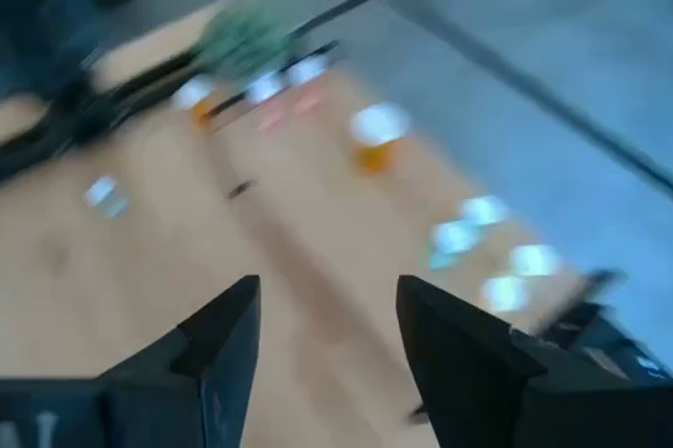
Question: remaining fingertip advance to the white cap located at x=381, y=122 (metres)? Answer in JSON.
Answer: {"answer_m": 0.323}

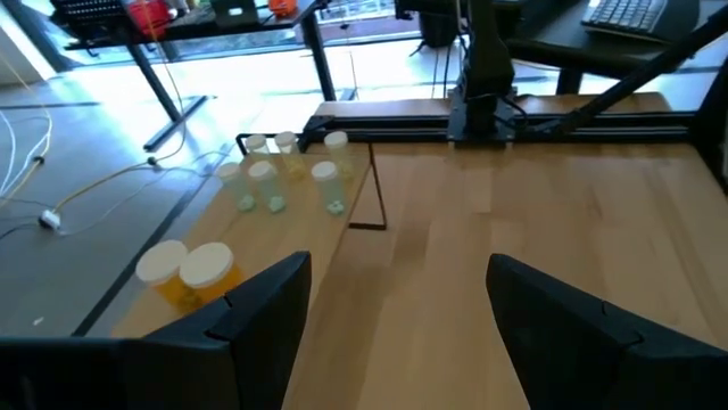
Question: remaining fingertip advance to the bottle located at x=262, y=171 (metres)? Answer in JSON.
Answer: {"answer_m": 0.304}

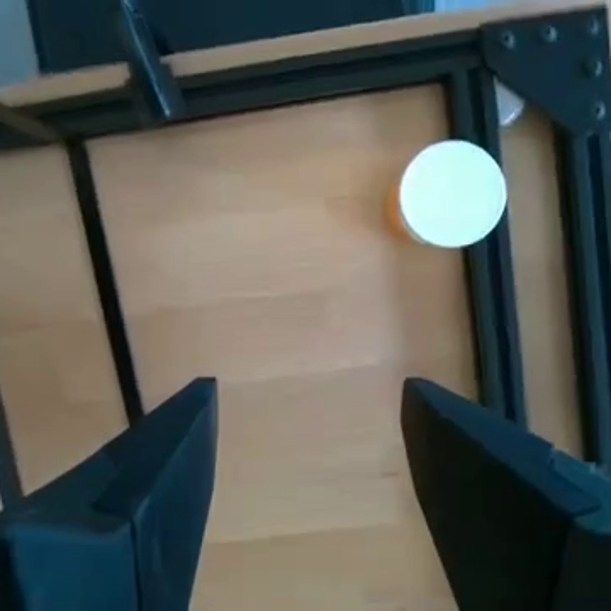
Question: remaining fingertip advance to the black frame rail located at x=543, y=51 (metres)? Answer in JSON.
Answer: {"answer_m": 0.194}

